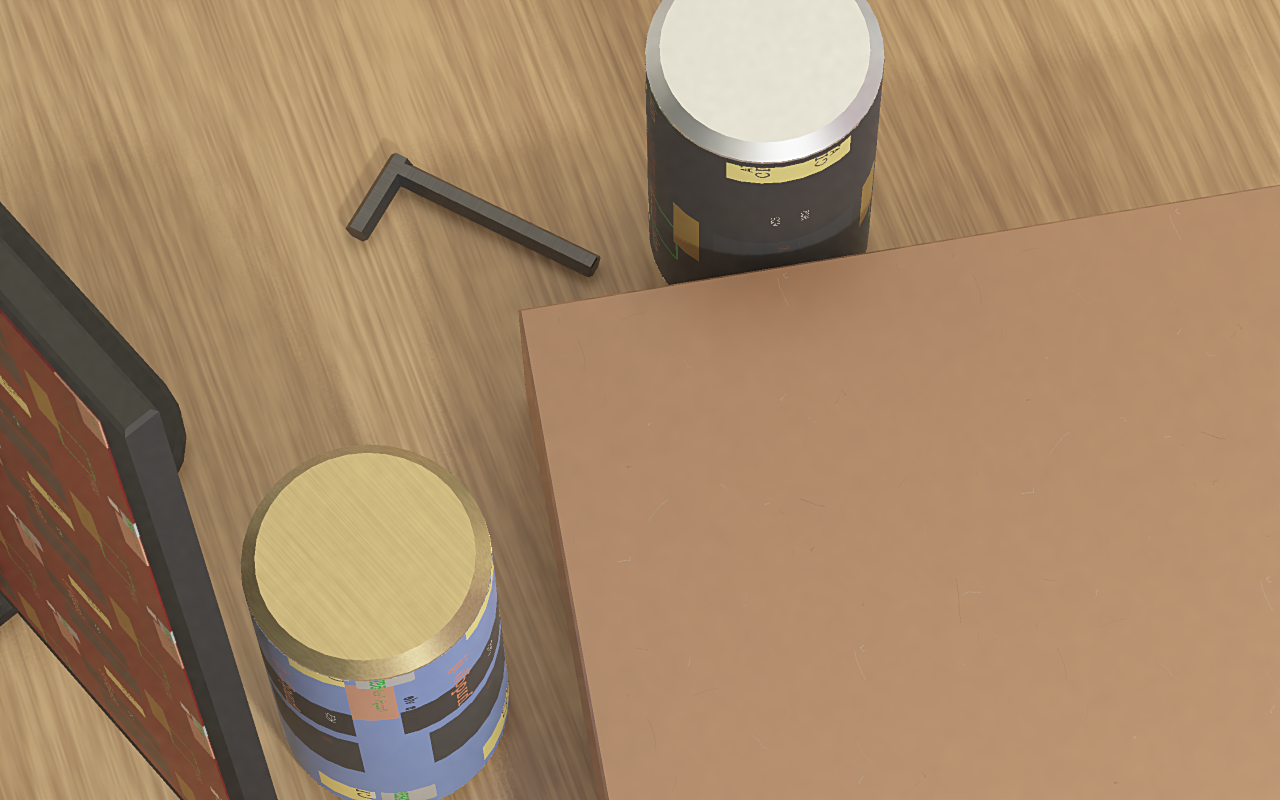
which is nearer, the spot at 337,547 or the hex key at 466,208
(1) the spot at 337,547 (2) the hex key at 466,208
1
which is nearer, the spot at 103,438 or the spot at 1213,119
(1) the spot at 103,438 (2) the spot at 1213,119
1
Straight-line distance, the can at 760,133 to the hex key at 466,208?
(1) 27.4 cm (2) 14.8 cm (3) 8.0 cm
2
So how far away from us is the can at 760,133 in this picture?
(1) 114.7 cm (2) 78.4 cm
1
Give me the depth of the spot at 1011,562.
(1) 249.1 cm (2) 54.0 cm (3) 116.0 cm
3
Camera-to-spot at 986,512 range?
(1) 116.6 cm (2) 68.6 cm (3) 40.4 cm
1
